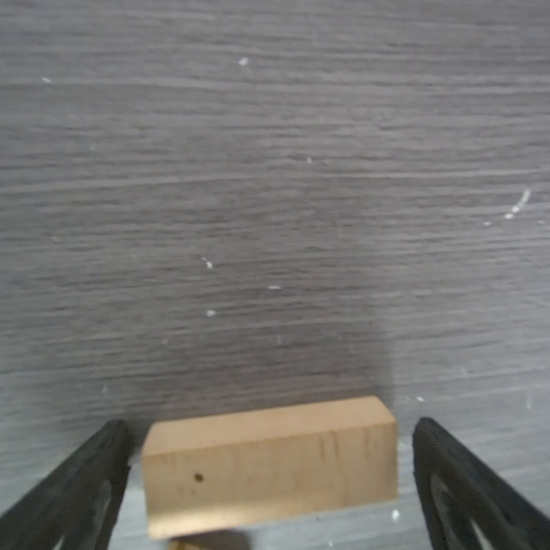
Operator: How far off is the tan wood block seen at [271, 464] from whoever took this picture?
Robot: Its depth is about 0.089 m.
